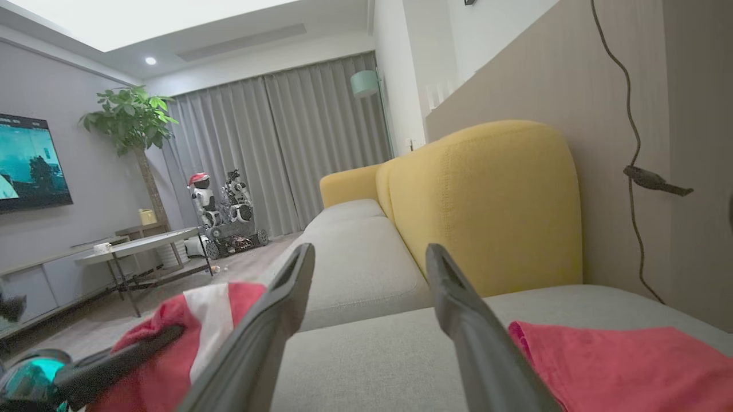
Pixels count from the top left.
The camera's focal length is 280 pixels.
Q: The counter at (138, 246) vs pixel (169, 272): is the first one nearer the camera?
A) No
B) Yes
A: B
